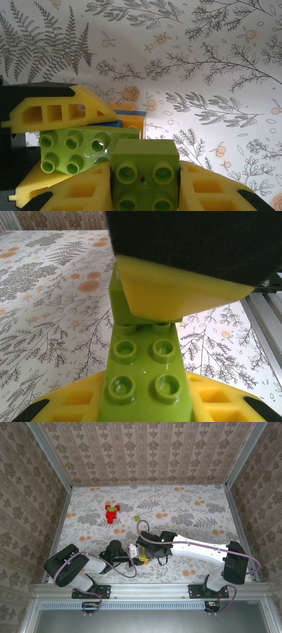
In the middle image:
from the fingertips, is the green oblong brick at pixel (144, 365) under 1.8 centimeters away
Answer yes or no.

no

